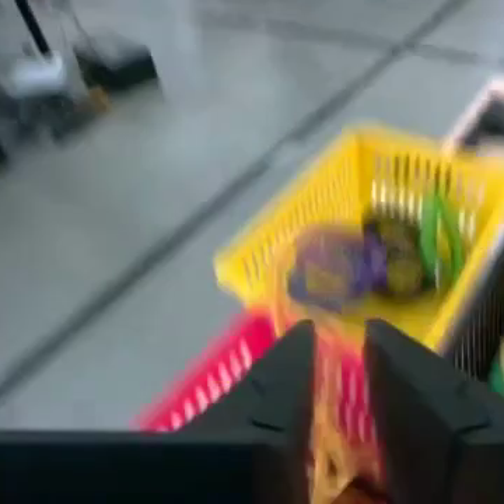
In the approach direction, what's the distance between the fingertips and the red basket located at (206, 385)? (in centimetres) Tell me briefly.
Close to 6.9 centimeters.

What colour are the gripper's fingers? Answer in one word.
Black

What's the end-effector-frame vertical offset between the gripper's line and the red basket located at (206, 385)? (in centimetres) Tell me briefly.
Target offset 6.5 centimeters down.

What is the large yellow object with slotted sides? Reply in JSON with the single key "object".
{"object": "basket"}

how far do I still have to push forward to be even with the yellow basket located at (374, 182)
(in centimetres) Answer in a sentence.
I'd say 22.1 centimeters.

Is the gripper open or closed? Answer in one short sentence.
The gripper is at least partly open.

